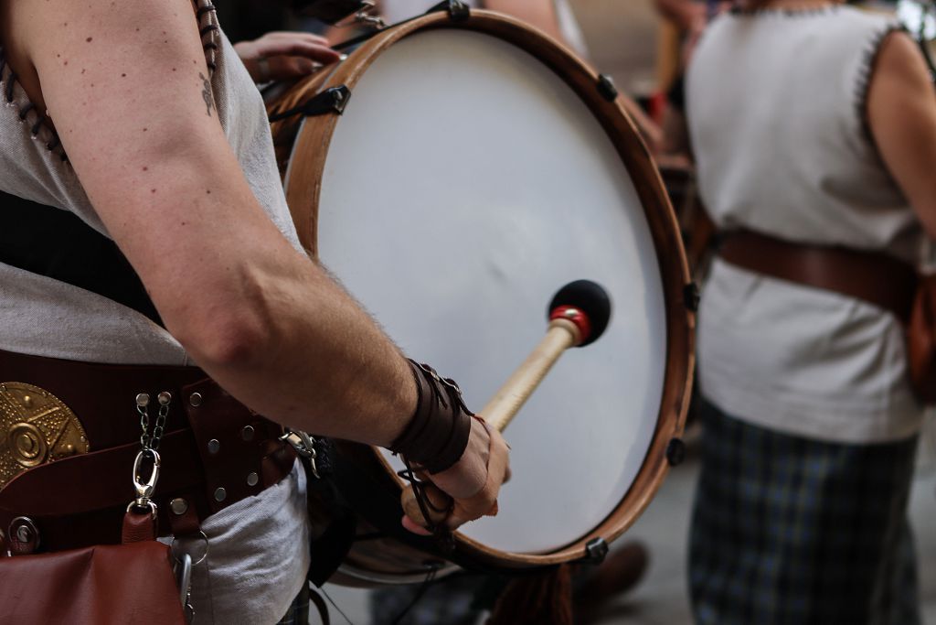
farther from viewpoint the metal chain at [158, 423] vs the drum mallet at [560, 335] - the drum mallet
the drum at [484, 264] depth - 1.53 metres
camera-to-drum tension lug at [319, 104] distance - 1.36 metres
